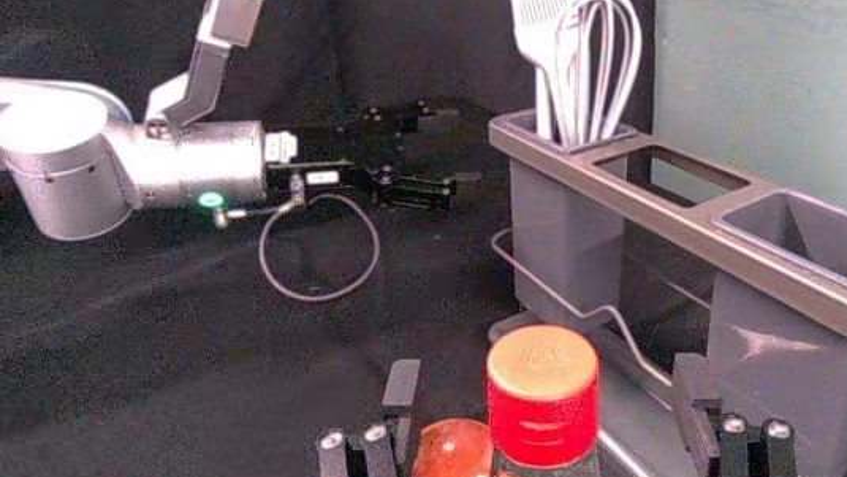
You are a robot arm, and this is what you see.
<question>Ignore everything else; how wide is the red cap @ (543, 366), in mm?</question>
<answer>27 mm wide.</answer>
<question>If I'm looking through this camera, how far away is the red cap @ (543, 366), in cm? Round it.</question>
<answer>Somewhere near 16 cm.</answer>
